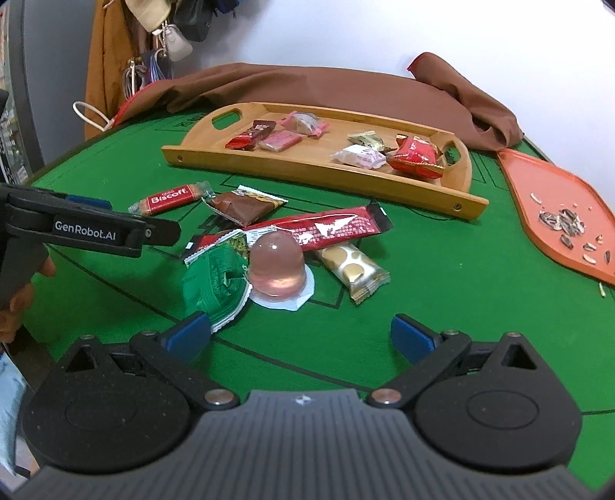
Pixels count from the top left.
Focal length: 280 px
### I need to know if the point at (x=145, y=70) is closer than 500 mm to the camera.
No.

### camera to the point at (x=339, y=349) distance pls
Reply in plain English.
Relative to the camera, the point at (x=339, y=349) sits at a depth of 154 mm.

### what depth is the point at (x=463, y=186) at
Reply in plain English.
The distance between the lens and the point at (x=463, y=186) is 254 mm.

### What's the distance to the point at (x=196, y=55) from the camera position? Reply in plain English.
The range from the camera to the point at (x=196, y=55) is 1017 mm.

### does the point at (x=185, y=239) sit further than 500 mm away from the lens
No.

### Where along the depth axis is the point at (x=210, y=149), counting from the camera? Reply in plain English.
From the viewpoint of this photo, the point at (x=210, y=149) is 304 mm away.

### Range to the point at (x=324, y=439)? Reply in plain English.
The picture puts the point at (x=324, y=439) at a depth of 45 mm.

